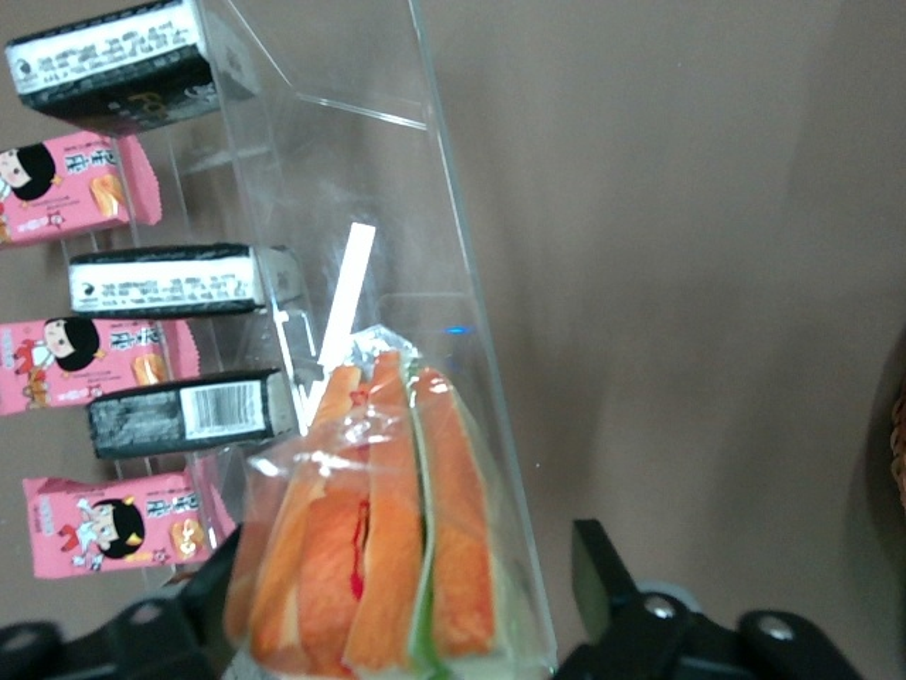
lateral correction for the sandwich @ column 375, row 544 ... Left: 0.008 m
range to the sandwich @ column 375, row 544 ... 0.115 m
